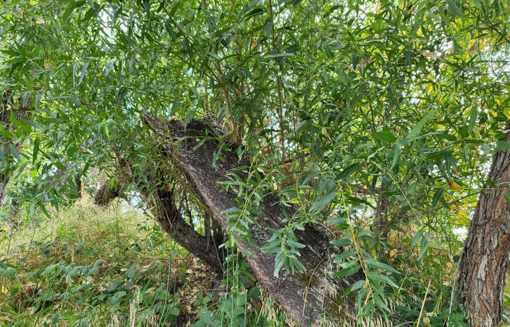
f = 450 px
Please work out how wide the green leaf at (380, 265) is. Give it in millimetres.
17 millimetres.
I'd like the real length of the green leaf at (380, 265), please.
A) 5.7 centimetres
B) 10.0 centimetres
B) 10.0 centimetres
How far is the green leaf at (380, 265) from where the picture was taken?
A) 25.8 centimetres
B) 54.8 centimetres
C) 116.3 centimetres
C) 116.3 centimetres
